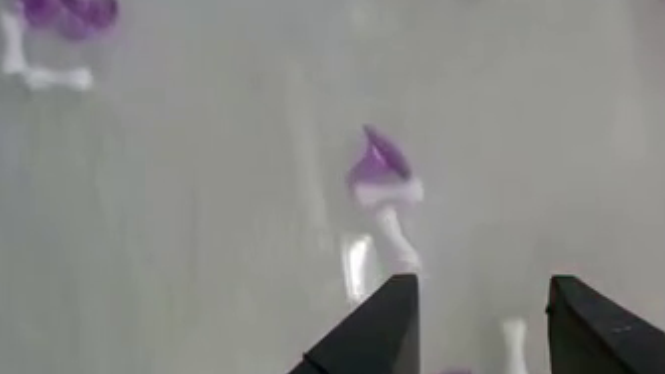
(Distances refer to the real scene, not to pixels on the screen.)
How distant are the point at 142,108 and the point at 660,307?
0.204 metres

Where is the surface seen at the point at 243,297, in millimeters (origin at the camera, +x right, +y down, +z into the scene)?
(-31, 40, 242)

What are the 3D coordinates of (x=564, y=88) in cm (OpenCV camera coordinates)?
(8.6, -3.7, 23.1)

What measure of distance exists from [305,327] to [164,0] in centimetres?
13.7

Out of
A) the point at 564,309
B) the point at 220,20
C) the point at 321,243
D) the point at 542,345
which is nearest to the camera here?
the point at 564,309

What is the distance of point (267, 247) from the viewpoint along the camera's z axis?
0.798 ft

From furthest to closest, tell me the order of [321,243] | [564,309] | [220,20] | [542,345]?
1. [220,20]
2. [321,243]
3. [542,345]
4. [564,309]

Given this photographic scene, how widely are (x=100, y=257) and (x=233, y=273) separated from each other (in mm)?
51

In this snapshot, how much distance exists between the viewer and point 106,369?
248mm

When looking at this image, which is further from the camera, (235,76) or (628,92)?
(235,76)

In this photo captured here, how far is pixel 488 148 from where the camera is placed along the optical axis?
0.764ft

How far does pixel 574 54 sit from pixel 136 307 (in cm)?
18.6

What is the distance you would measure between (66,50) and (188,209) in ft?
0.262

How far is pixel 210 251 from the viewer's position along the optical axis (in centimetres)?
24.7

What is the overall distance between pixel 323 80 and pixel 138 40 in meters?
0.074

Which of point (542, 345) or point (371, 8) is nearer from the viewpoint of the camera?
point (542, 345)

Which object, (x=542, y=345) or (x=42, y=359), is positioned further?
(x=42, y=359)

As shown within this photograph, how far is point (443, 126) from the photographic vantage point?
0.237m

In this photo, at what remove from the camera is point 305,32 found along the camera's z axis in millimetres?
253

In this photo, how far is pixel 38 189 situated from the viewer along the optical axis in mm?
264

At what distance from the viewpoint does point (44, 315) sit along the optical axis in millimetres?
256

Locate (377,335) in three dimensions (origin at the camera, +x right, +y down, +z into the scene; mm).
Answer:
(6, 19, 81)

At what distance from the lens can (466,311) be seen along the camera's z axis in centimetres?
22.6
